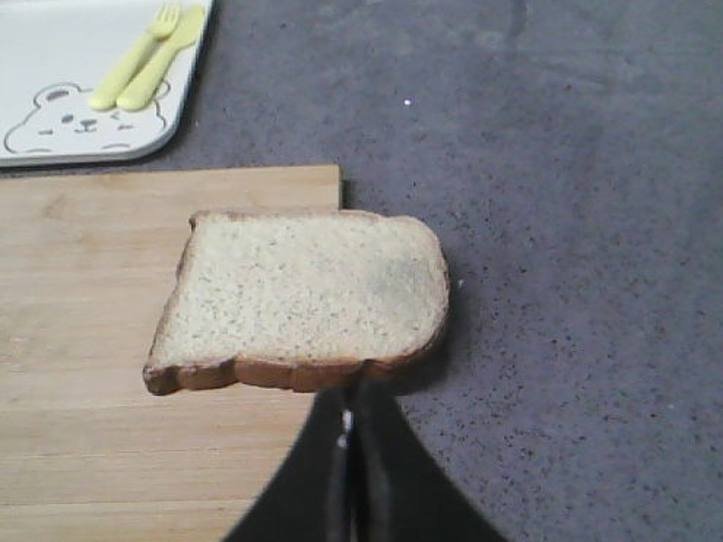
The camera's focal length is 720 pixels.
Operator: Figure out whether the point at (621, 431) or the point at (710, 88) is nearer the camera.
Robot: point at (621, 431)
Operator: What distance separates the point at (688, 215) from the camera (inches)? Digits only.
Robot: 16.4
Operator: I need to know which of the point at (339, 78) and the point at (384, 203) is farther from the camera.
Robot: point at (339, 78)
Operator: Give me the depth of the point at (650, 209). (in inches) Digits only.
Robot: 16.6
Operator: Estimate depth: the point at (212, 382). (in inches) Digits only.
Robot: 13.1
